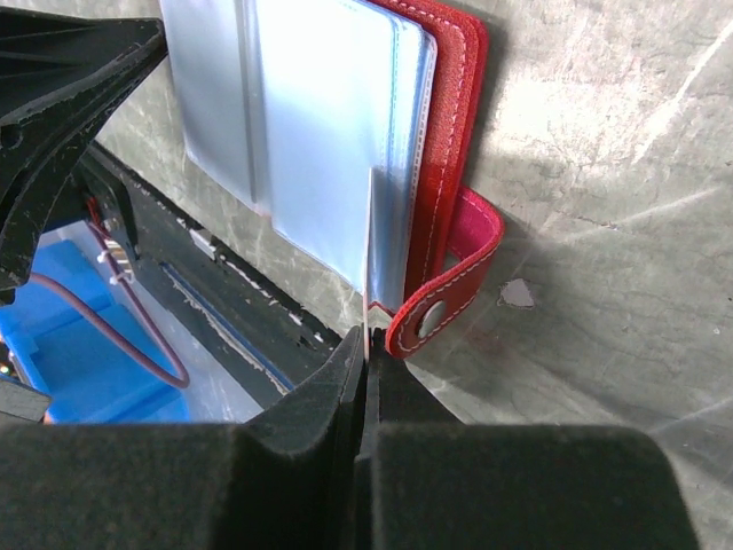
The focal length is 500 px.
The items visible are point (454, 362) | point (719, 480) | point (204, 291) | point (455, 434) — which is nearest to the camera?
point (455, 434)

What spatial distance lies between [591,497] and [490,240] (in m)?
0.097

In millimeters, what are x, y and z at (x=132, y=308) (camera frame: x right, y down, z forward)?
(-262, 38, 569)

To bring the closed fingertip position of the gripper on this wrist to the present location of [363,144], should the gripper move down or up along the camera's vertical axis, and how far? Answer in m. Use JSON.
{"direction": "up", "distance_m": 0.055}

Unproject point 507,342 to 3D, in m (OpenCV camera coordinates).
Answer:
(0.042, 0.020, 0.145)

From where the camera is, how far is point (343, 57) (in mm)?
132

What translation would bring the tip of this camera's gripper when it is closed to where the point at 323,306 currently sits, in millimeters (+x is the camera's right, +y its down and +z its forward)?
(-21, -4, 75)

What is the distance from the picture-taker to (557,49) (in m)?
0.098

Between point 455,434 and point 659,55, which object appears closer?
point 455,434

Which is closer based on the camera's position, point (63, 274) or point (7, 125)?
point (7, 125)

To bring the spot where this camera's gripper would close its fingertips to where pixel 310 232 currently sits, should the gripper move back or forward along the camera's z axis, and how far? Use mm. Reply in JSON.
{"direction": "forward", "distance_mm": 36}

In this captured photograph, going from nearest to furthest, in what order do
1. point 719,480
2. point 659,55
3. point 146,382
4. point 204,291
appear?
point 659,55 < point 719,480 < point 204,291 < point 146,382

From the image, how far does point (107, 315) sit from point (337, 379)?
558 millimetres

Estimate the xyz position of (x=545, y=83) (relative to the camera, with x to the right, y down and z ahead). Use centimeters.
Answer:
(3.8, -4.1, 10.3)

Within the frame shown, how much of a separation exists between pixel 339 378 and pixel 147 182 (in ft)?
0.998

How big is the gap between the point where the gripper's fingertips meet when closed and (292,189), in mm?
65

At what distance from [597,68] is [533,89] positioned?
15 mm

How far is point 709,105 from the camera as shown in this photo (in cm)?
8.3

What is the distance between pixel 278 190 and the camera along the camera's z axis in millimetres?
190

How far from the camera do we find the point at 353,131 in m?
0.142

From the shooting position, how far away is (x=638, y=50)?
0.286ft

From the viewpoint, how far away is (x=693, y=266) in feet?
0.315

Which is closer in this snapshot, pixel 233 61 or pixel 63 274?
pixel 233 61

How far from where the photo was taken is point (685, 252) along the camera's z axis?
0.315 ft

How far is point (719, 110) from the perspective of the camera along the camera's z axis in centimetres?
8.2

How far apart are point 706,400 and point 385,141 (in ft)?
0.323
